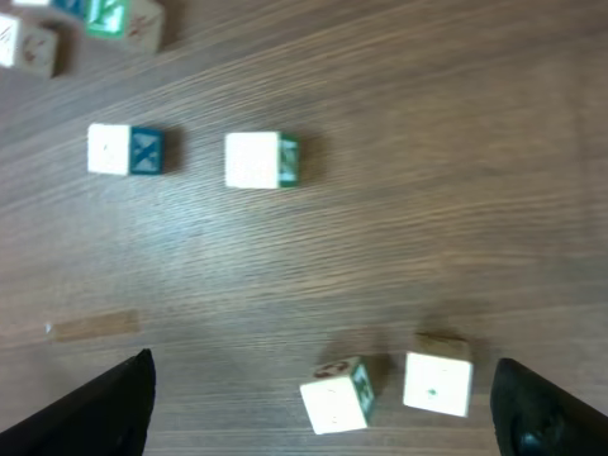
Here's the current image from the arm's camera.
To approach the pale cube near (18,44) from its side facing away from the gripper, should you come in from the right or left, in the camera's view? left
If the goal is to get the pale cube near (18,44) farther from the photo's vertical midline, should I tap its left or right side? right
